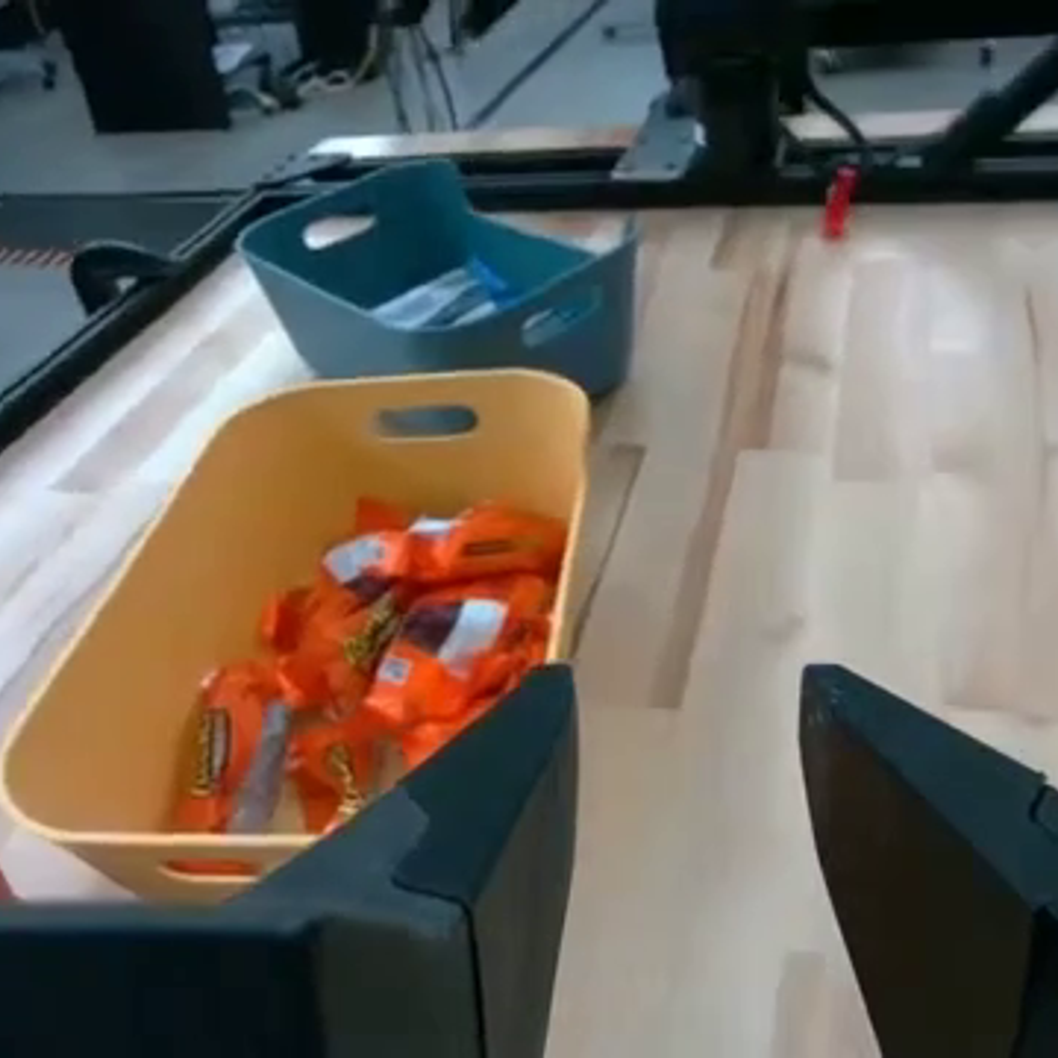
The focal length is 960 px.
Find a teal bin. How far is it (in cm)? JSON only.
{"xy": [559, 324], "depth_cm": 43.6}
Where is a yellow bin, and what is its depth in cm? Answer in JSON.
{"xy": [307, 454], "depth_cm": 38.5}
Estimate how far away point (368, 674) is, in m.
0.33
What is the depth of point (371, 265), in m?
0.57
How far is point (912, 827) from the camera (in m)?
0.08
